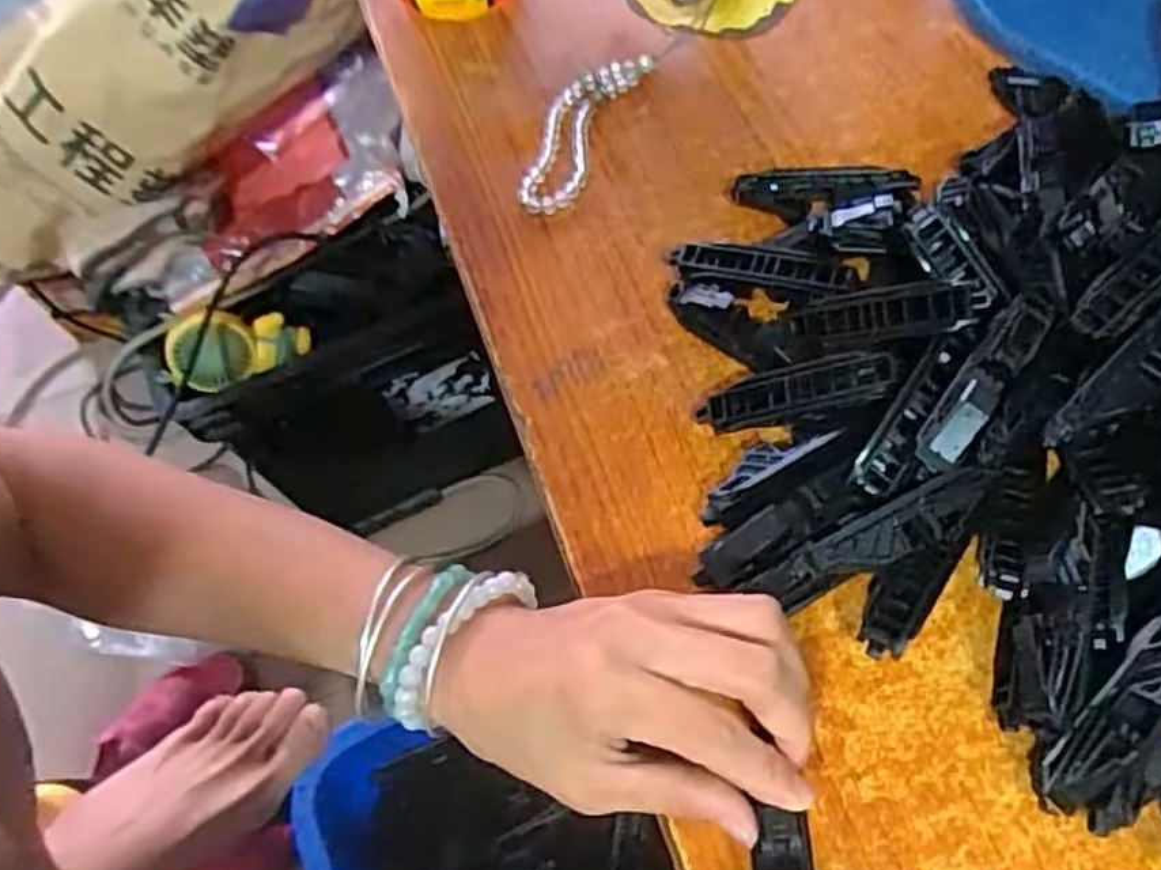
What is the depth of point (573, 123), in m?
0.431
